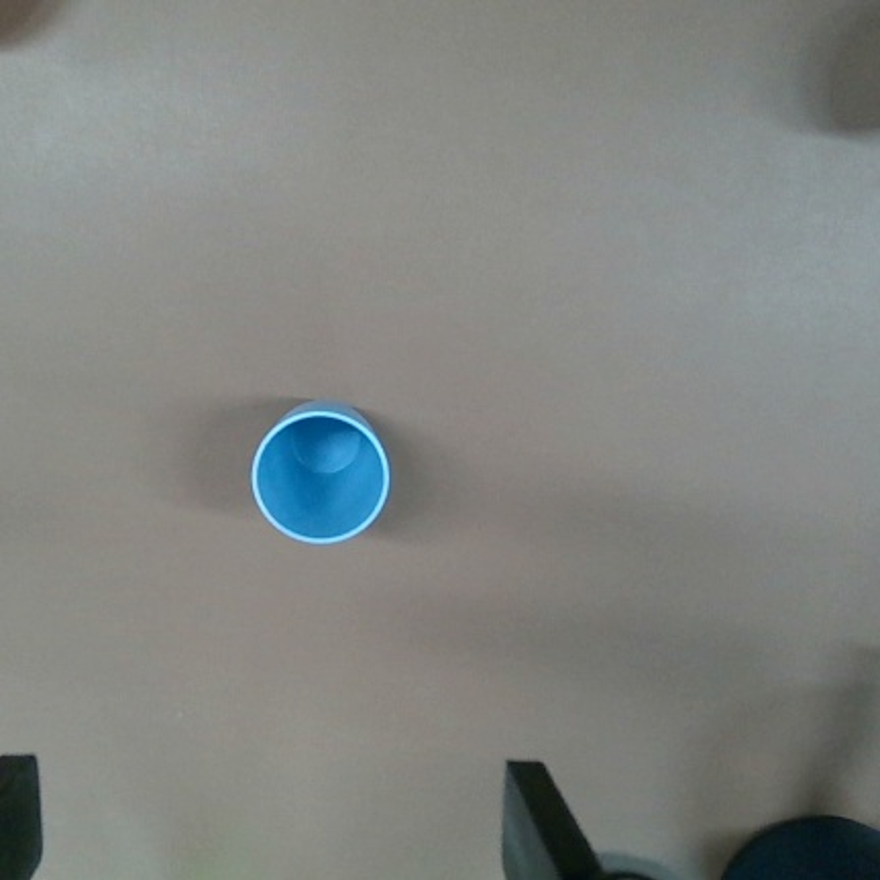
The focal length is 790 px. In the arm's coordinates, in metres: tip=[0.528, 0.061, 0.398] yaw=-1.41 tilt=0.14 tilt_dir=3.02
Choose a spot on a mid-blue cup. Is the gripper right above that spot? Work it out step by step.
Mid-blue cup: at (320, 473)
Where the gripper would land: (331, 436)
Gap right in the image ≈ -0.008 m
Gap up in the image ≈ -0.025 m
Image right, in the arm's axes = (cos(yaw), sin(yaw)) = (cos(-1.41), sin(-1.41)) = (0.160, -0.987)
Image up, in the arm's axes = (-sin(yaw), cos(yaw)) = (0.987, 0.160)
Move = gap right * image right + gap up * image up = -0.008 * (0.160, -0.987) + (-0.025) * (0.987, 0.160) = (-0.026, 0.004) m
New position = tip + move = (0.528, 0.061) + (-0.026, 0.004) = (0.502, 0.065) m
Distance to move = sqrt((-0.026)^2 + 0.004^2) = 0.026 m
Lined up (within 0.02 m)? 0.026 >= 0.02, so no
